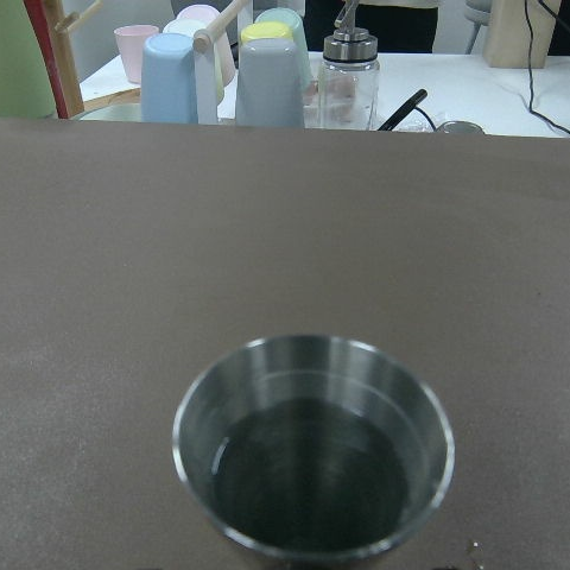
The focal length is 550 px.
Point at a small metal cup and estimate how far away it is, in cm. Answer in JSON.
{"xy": [315, 448], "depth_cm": 11.4}
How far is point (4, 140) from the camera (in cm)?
50.4
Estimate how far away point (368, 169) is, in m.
0.439
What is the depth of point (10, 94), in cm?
57.7
